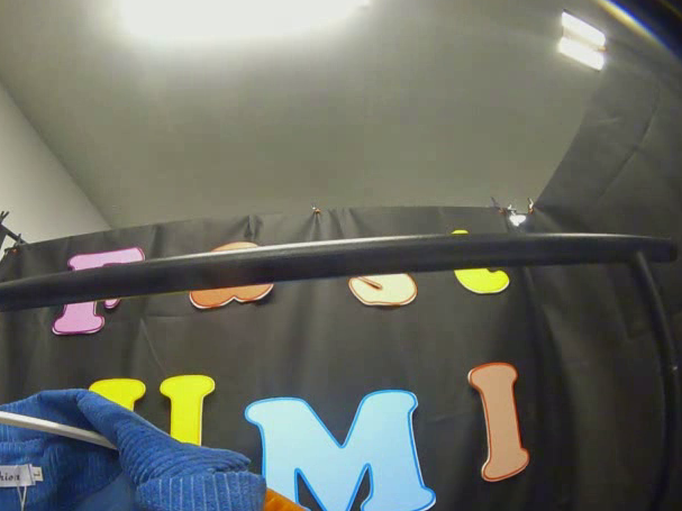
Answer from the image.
Distance of pixel <115, 121> from camera < 0.9 metres?
no
In this picture, how far from the camera is pixel <412, 454>, in metres?
around 0.578 metres
farther from camera: pixel <408, 471> than pixel <70, 200>?
no
